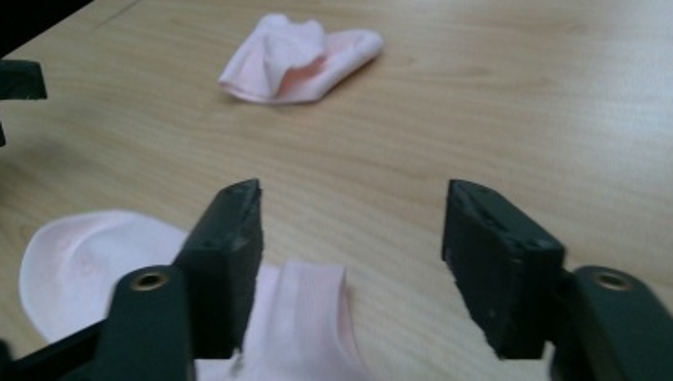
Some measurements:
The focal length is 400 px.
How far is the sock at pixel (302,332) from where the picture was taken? about 158 mm
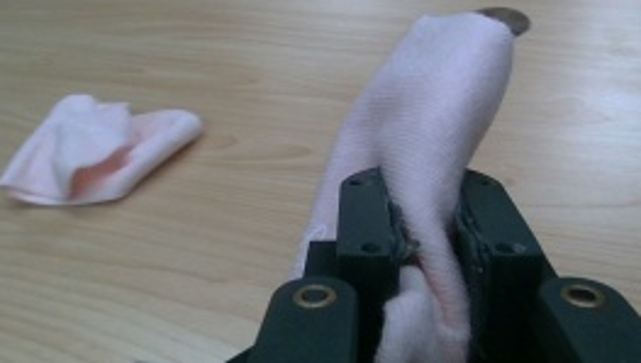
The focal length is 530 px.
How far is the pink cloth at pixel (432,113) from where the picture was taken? about 99 mm
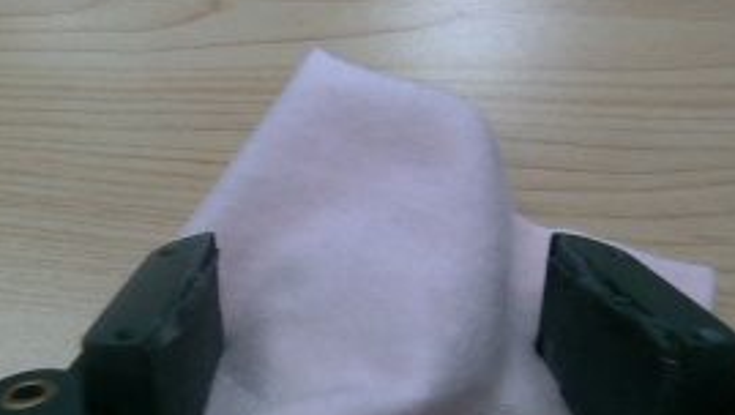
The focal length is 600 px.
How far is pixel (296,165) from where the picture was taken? about 107 mm
